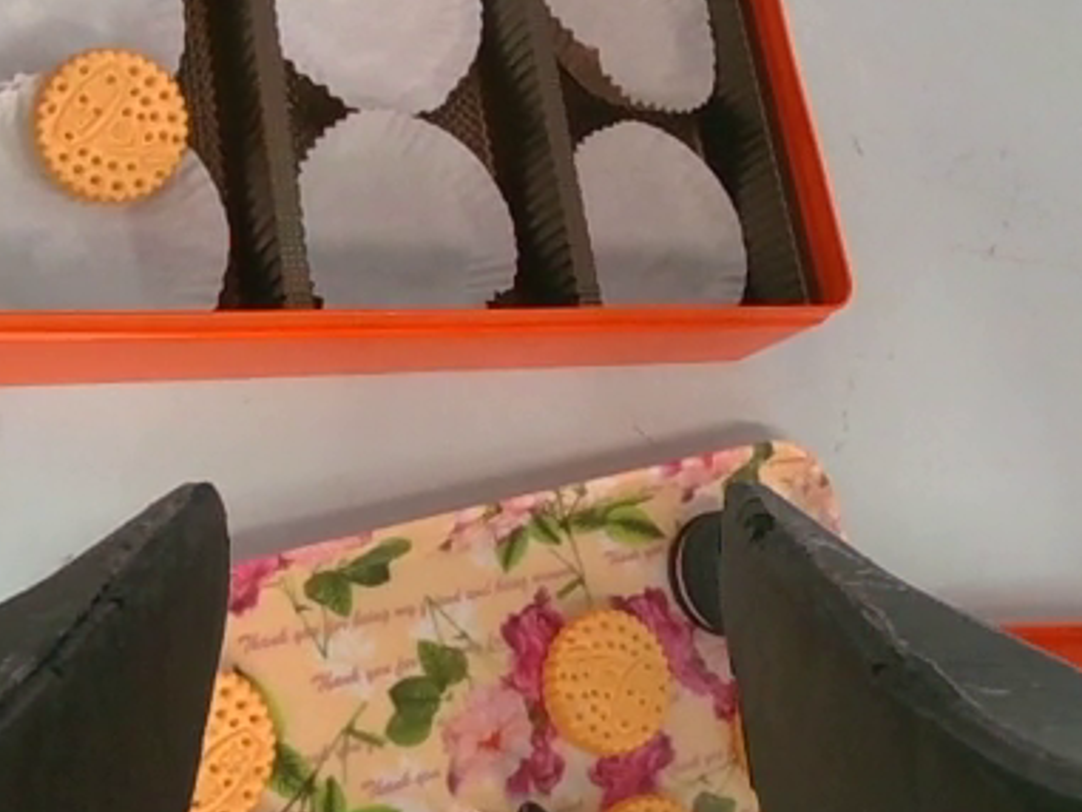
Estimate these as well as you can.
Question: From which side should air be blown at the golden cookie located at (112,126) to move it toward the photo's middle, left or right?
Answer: Left.

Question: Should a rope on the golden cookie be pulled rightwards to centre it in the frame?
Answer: Yes.

